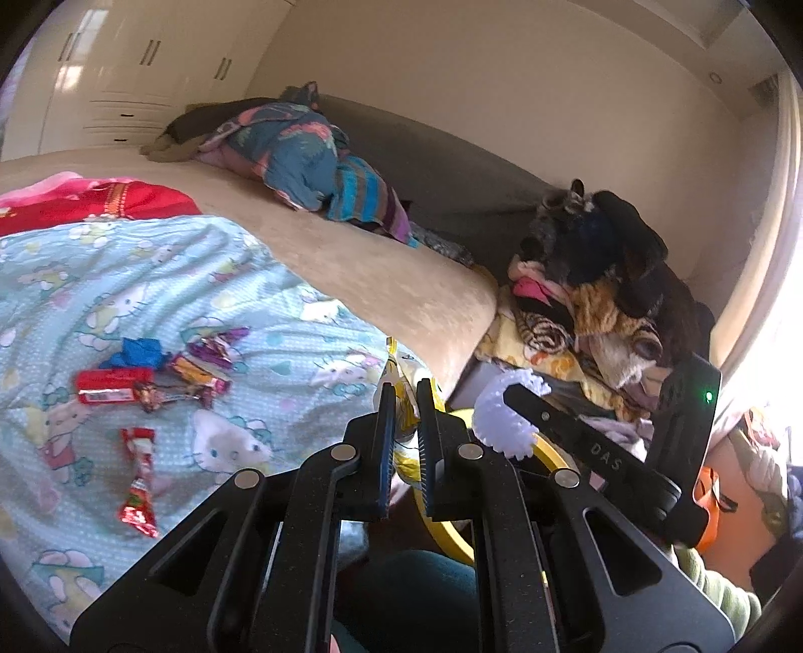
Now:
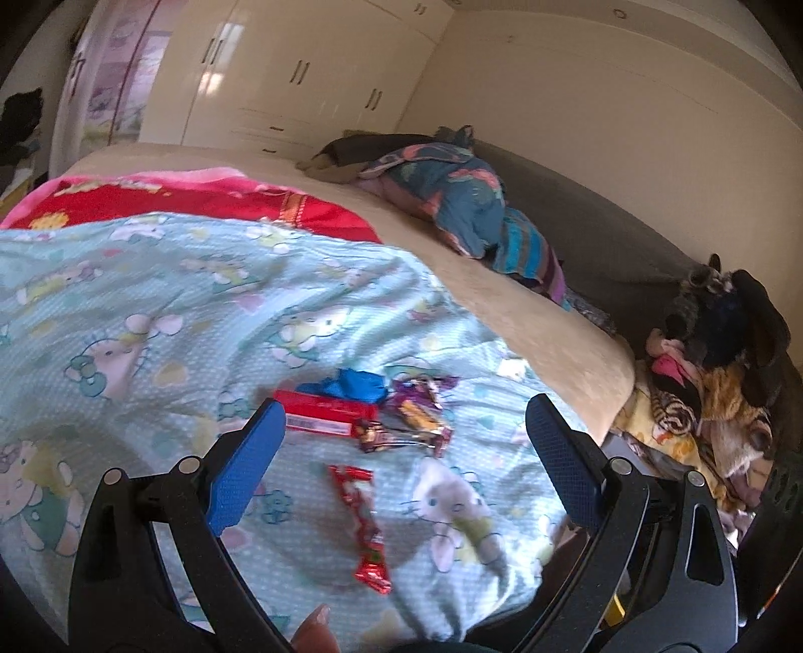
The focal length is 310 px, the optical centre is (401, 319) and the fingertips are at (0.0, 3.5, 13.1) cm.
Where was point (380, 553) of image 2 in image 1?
[140, 498]
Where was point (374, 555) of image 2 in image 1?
[134, 499]
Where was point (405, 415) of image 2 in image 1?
[180, 373]
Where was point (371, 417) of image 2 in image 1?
[146, 379]
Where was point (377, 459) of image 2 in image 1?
[157, 417]
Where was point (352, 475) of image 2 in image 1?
[134, 435]
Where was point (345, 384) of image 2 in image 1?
[125, 353]
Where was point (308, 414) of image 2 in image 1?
[99, 387]
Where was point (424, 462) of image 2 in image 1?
[197, 414]
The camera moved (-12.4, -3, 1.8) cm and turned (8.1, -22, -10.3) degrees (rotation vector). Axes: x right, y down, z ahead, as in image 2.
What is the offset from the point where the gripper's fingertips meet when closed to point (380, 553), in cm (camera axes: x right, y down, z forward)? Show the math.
In image 1: (140, 498)
Lens distortion: too large to triangulate
Depth ~ 14.6 cm
Right of the camera ~ -1.3 cm
Down from the camera ~ 14.0 cm
Offset = (right, down, depth) - fingertips = (-1.3, 14.0, 14.6) - (0.0, 3.5, 13.1) = (-1.3, 10.5, 1.5) cm
Between the fingers? no
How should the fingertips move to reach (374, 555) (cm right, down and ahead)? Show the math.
In image 1: (134, 499)
Lens distortion: too large to triangulate
Depth ~ 14.3 cm
Right of the camera ~ -1.6 cm
Down from the camera ~ 13.9 cm
Offset = (right, down, depth) - fingertips = (-1.6, 13.9, 14.3) - (0.0, 3.5, 13.1) = (-1.6, 10.4, 1.2) cm
Between the fingers? no
